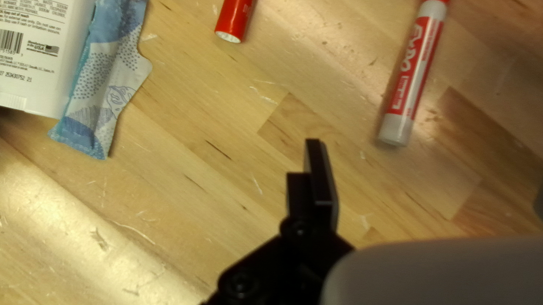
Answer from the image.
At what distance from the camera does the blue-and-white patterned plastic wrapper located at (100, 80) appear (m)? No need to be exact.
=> 0.23 m
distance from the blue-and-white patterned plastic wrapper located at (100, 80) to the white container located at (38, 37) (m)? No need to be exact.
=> 0.04 m
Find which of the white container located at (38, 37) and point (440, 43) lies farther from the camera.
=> Point (440, 43)
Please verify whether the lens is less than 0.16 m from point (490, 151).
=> No
